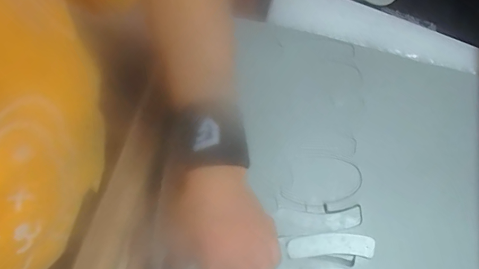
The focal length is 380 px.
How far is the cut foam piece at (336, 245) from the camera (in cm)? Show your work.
Endpoints: (286, 245), (375, 245)
Physical span ≈ 8.4 cm
Apparent span = 375 - 286 = 89 px
Depth = focal length * physical span / apparent span = 380 * 8.4 / 89 = 35.9 cm
